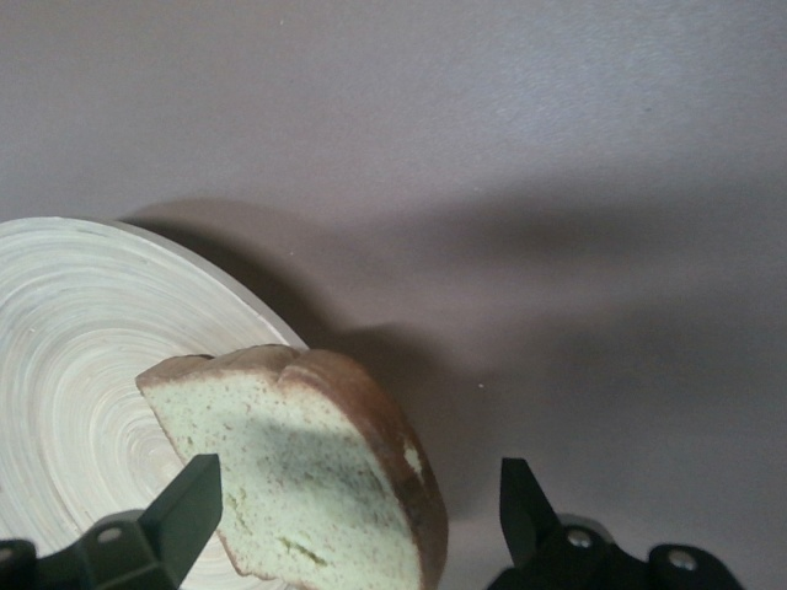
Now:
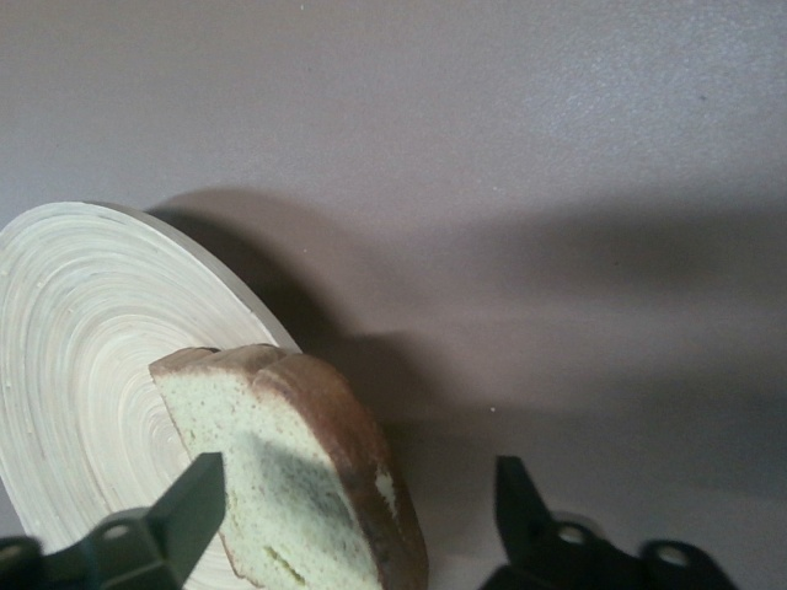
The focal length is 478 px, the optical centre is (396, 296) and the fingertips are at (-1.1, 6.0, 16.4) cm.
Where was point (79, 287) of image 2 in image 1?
[43, 304]
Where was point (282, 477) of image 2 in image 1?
[307, 465]
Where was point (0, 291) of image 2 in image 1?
out of view
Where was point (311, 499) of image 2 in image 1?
[341, 481]
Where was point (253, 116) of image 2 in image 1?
[232, 125]
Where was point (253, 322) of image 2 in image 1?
[260, 324]
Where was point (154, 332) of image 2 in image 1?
[132, 345]
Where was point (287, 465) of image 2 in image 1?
[314, 453]
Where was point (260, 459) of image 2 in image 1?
[280, 452]
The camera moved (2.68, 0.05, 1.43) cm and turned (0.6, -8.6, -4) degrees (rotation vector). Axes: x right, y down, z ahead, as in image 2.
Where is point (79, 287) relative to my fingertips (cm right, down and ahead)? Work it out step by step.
In image 1: (43, 304)
Lens distortion: small
Corrected for the turn = (43, 304) rotated by (-0.6, 8.6, 4) degrees = (144, 288)
Disparity in x = 144 - 79 = 65 px
Pixels from centre = 144 - 396 = -252 px
Depth = (focal length * move right - pixels from centre * move ahead) / disparity = (478 * 2.68 - (-252) * 1.43) / 65 = (1281.04 - (-360.36)) / 65 = 1641.4 / 65 = 25.3 cm
Right of the camera ~ -17.1 cm
Down from the camera ~ -0.5 cm
From the fingertips = (right, down, depth) - fingertips = (-17.1, -0.5, 25.3) - (-1.1, 6.0, 16.4) = (-16.0, -6.5, 8.9) cm
Would the fingertips close on that exact spot? no
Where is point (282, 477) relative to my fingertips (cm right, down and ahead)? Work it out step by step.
In image 1: (307, 465)
Lens distortion: small
Corrected for the turn = (307, 465) rotated by (-0.6, 8.6, 4) degrees = (368, 463)
Disparity in x = 368 - 282 = 86 px
Pixels from centre = 368 - 396 = -28 px
Depth = (focal length * move right - pixels from centre * move ahead) / disparity = (478 * 2.68 - (-28) * 1.43) / 86 = (1281.04 - (-40.04)) / 86 = 1321.08 / 86 = 15.4 cm
Right of the camera = (x - centre x) * depth / focal length = (282 - 396) * 15.4 / 478 = -3.7 cm
Down from the camera = (y - centre y) * depth / focal length = (477 - 296) * 15.4 / 478 = 5.8 cm
From the fingertips = (right, down, depth) - fingertips = (-3.7, 5.8, 15.4) - (-1.1, 6.0, 16.4) = (-2.6, -0.2, -1.0) cm
Would the fingertips close on that exact spot? maybe
